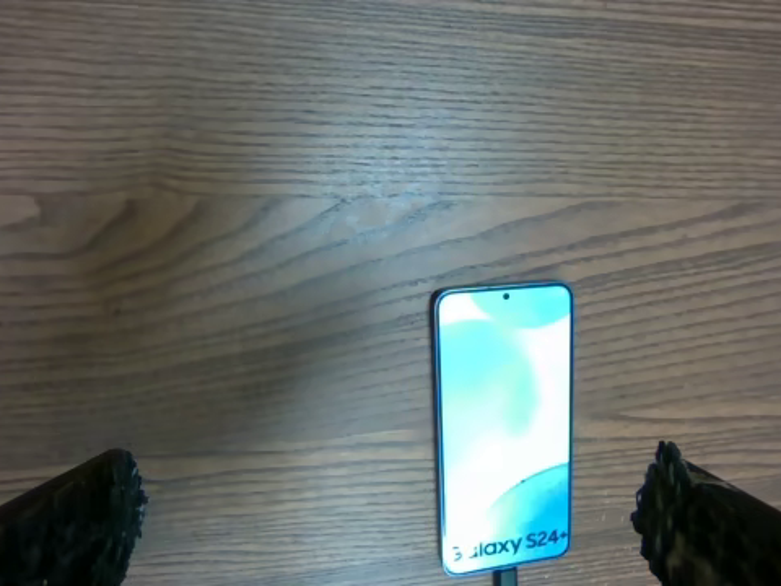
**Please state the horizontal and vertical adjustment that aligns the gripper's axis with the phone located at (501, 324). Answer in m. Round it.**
Go 0.05 metres to the right and 0.06 metres down.

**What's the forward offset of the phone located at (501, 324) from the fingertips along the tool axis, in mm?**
Roughly 166 millimetres.

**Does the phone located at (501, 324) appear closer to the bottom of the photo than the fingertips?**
No.

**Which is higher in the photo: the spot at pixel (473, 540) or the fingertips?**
In the photo, the fingertips appear higher than the spot at pixel (473, 540).

